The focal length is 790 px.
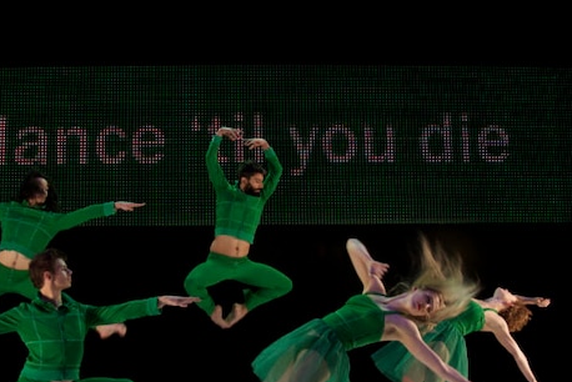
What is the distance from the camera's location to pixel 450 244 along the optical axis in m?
5.98

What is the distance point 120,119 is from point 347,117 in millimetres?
1596

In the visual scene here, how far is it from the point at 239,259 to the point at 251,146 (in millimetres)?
725

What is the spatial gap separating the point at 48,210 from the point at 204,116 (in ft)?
4.20

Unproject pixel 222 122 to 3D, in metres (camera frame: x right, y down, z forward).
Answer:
(-0.45, -0.48, 5.58)

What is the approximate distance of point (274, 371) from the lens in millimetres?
3429

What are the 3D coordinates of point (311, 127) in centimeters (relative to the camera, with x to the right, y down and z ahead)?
(17, -44, 563)

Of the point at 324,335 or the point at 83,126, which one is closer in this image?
the point at 324,335

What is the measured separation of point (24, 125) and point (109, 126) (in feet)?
1.94

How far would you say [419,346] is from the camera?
3.41 meters

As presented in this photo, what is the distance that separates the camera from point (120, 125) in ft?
18.0

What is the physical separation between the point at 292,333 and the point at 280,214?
2054mm

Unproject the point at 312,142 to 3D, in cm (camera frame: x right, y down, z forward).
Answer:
(18, -33, 562)

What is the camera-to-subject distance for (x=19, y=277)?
16.2 ft

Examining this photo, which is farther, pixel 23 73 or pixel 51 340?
pixel 23 73

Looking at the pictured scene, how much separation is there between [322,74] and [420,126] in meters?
0.78

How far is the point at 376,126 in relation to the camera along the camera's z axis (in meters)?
5.68

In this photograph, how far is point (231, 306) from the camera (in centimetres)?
577

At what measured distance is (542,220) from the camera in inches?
227

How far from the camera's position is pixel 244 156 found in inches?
217

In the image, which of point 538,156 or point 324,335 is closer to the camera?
point 324,335
